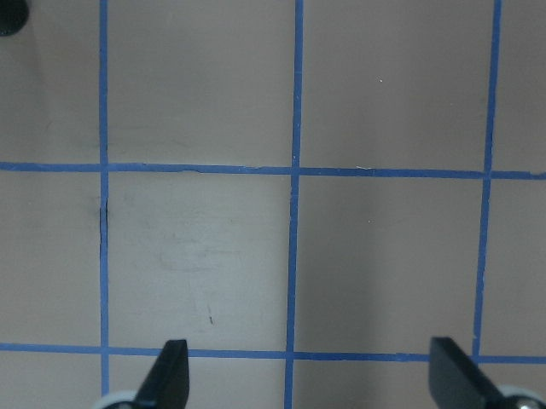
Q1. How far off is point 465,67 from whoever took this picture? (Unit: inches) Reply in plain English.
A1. 19.2 inches from the camera.

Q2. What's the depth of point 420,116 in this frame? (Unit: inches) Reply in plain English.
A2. 19.3 inches from the camera.

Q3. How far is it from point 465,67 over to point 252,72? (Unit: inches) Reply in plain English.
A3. About 10.4 inches, straight-line.

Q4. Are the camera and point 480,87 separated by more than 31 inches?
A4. nope

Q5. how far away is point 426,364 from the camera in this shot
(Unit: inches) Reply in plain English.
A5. 20.1 inches from the camera.

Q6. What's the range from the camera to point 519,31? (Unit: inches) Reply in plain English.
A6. Estimated at 19.0 inches.

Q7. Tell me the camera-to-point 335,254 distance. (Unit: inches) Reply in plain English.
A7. I'd estimate 19.8 inches.

